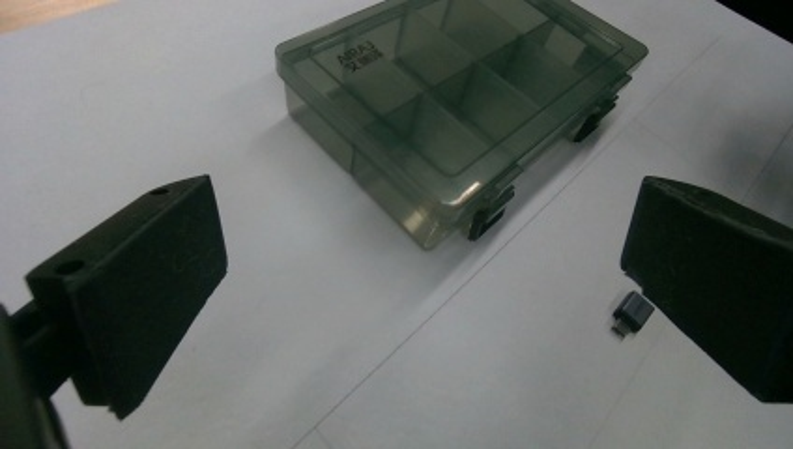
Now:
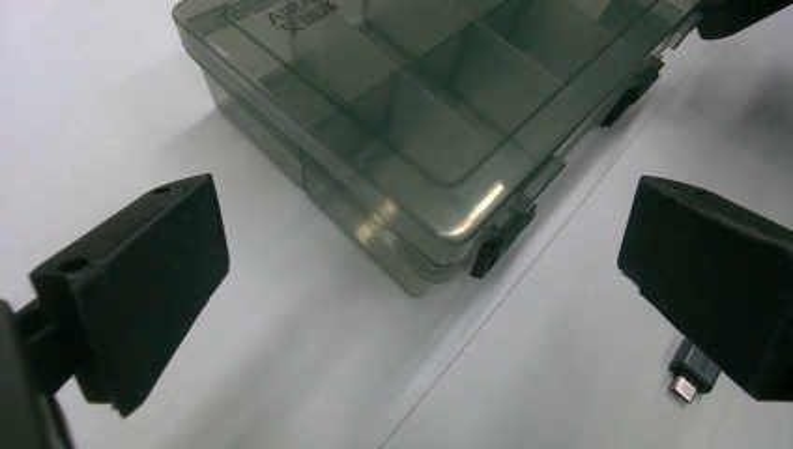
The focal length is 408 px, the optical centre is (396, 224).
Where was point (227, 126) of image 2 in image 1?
[295, 128]
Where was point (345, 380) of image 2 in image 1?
[376, 302]
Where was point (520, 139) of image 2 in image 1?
[505, 142]
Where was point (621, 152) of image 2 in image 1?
[589, 162]
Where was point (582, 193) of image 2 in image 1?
[556, 190]
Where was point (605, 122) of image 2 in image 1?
[576, 139]
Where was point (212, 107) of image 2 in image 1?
[285, 114]
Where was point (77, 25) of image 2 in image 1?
[191, 54]
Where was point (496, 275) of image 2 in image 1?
[486, 241]
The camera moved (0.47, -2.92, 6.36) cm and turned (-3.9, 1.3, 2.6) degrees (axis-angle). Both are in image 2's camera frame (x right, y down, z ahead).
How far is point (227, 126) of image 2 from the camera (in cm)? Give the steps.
Match in image 1: (295, 128)
Lens distortion: small
Without the rotation = (295, 128) rotated by (3.9, -1.3, -2.6) degrees = (278, 103)
Parallax in x = 278 − 227 = 51 px
Pixels from centre = 278 − 396 = -118 px
Depth = (focal length × move right − pixels from centre × move ahead) / parallax = (408 × 0.47 − (-118) × 6.36) / 51 = (191.76 − (-750.48)) / 51 = 942.24 / 51 = 18.5 cm
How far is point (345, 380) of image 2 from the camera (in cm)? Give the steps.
Match in image 1: (376, 302)
Lens distortion: small
Without the rotation = (376, 302) rotated by (3.9, -1.3, -2.6) degrees = (370, 275)
Parallax in y = 275 − 380 = -105 px
Pixels from centre = 275 − 224 = 51 px
Depth = (focal length × move down − pixels from centre × move ahead) / parallax = (408 × (-2.92) − 51 × 6.36) / (-105) = (-1191.36 − 324.36) / (-105) = -1515.72 / (-105) = 14.4 cm
